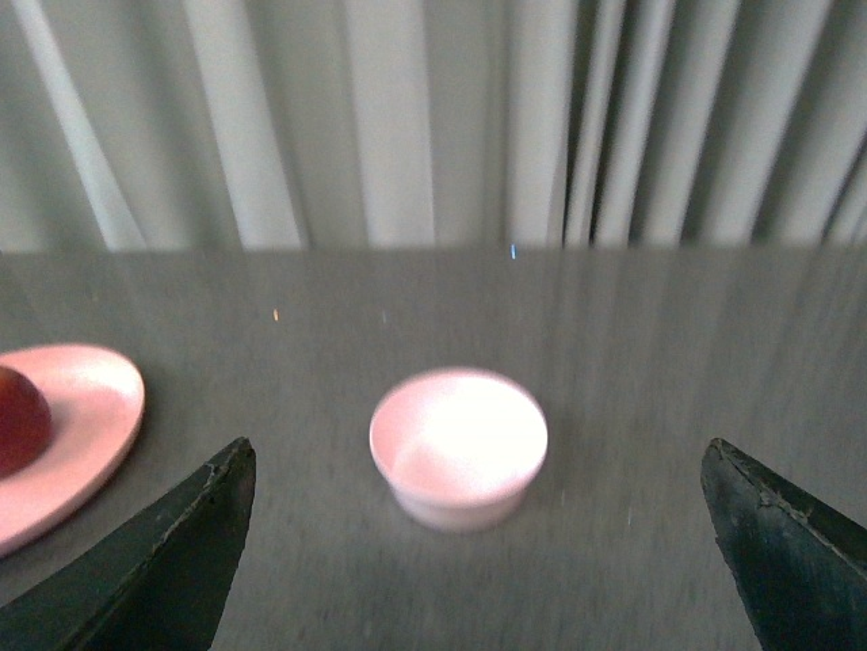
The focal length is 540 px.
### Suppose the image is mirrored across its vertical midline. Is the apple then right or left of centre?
right

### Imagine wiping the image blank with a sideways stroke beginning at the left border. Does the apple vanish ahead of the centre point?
yes

